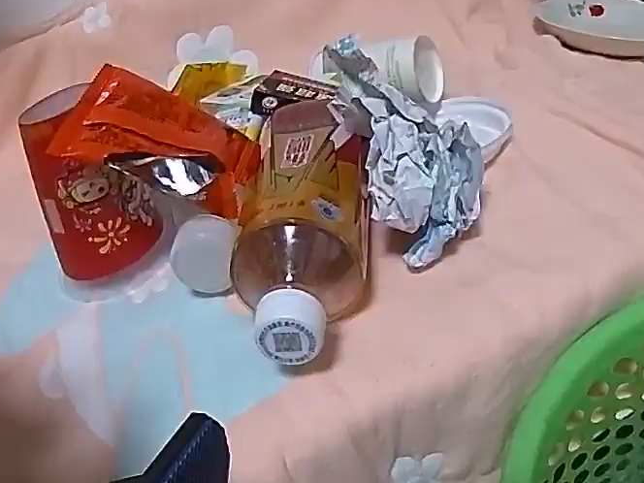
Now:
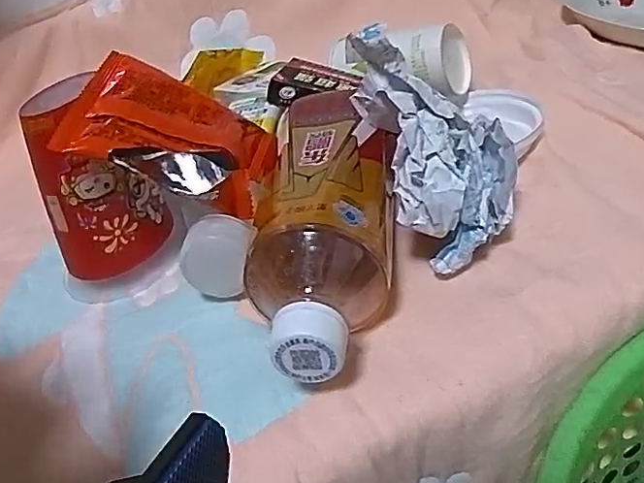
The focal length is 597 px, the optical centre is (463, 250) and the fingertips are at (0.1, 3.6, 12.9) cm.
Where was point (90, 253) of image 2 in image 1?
[85, 254]
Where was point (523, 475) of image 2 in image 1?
[495, 456]
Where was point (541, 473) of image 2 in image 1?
[510, 453]
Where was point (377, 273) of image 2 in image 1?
[354, 266]
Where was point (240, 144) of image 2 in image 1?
[226, 149]
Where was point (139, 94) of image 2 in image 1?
[131, 103]
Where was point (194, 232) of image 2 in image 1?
[183, 231]
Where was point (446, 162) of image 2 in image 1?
[415, 162]
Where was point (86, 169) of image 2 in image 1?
[82, 173]
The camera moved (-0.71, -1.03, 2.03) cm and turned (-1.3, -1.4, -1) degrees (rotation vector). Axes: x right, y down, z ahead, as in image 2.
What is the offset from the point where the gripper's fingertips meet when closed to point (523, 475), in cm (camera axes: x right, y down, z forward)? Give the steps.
Same point in image 1: (495, 456)
Lens distortion: too large to triangulate
Depth ≈ 27.8 cm
Right of the camera ≈ 2.9 cm
Down from the camera ≈ 11.1 cm
From the fingertips = (right, down, depth) − fingertips = (2.9, 11.1, 27.8) − (0.1, 3.6, 12.9) = (2.8, 7.5, 14.9) cm
If I closed now, would that point be between the fingertips? no
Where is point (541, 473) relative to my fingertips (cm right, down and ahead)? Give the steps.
Same point in image 1: (510, 453)
Lens distortion: too large to triangulate
Depth ≈ 24.5 cm
Right of the camera ≈ 3.4 cm
Down from the camera ≈ 9.7 cm
From the fingertips = (right, down, depth) − fingertips = (3.4, 9.7, 24.5) − (0.1, 3.6, 12.9) = (3.3, 6.1, 11.6) cm
If I closed now, would that point be between the fingertips? no
